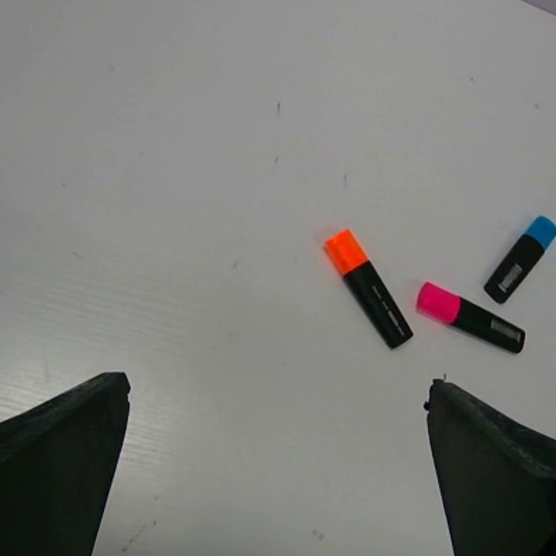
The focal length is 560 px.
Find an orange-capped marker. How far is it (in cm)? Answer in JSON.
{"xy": [351, 262], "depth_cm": 44.6}
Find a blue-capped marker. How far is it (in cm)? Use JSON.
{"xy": [520, 259], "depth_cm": 50.6}
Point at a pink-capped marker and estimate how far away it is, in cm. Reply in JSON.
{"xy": [435, 301], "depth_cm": 46.3}
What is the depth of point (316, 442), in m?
0.415
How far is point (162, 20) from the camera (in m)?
0.474
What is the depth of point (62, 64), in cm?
43.4
